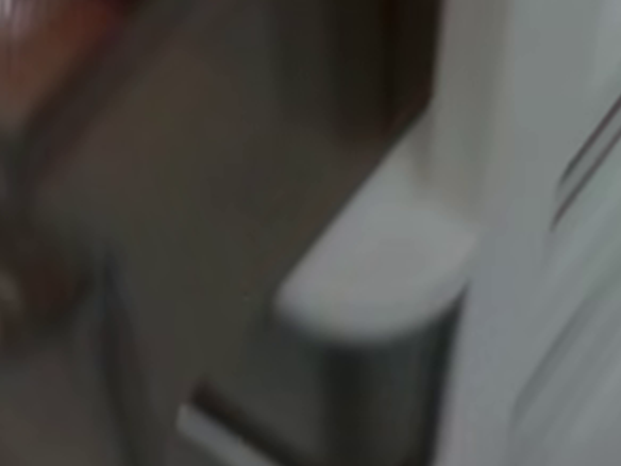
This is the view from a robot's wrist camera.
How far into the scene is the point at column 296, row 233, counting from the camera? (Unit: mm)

Looks like 206 mm.

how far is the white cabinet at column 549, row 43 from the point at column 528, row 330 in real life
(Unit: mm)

I get 110 mm.

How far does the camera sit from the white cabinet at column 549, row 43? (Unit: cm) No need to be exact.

19 cm.

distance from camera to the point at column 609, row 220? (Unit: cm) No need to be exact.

Roughly 31 cm.

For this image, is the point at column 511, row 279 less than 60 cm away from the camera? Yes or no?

yes

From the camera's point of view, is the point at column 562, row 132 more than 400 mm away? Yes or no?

no

